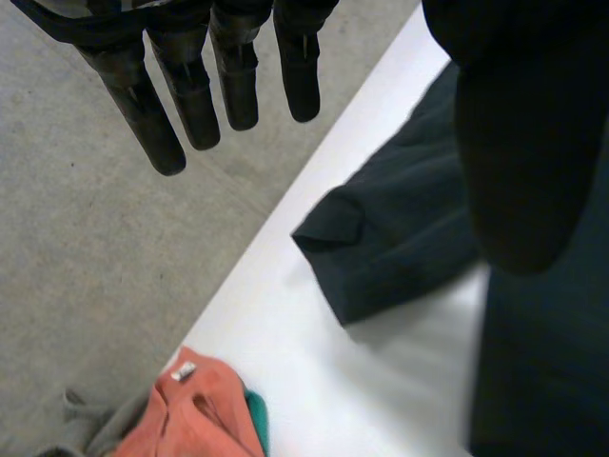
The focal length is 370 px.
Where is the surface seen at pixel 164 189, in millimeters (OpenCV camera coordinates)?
(-248, -73, 654)

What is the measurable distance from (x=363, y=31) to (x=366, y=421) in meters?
0.79

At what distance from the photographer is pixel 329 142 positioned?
734mm

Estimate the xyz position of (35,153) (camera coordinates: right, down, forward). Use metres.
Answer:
(-0.414, -0.120, 0.568)

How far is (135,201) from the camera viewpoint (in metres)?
0.63

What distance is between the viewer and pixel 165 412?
47.3 cm

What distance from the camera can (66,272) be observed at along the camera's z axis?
23.43 inches

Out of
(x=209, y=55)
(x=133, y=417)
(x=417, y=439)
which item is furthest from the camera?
(x=209, y=55)

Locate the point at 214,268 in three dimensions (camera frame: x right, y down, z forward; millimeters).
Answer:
(-170, 70, 701)

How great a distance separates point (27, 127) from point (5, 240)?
0.17m

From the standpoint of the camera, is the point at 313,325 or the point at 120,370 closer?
the point at 313,325

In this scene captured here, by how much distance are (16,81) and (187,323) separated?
0.47m

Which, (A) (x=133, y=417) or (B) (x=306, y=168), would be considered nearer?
(A) (x=133, y=417)

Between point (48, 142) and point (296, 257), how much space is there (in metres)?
0.43

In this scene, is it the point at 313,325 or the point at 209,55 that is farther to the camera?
the point at 209,55

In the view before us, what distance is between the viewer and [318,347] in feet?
1.19

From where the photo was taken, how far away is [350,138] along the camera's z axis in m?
0.65

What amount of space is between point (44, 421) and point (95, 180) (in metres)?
0.40

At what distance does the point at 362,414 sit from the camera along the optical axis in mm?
280

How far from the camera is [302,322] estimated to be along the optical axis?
410 millimetres

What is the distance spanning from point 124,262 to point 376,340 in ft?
1.60

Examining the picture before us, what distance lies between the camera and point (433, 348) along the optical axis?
272 mm

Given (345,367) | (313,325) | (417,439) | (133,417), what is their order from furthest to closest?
(133,417), (313,325), (345,367), (417,439)
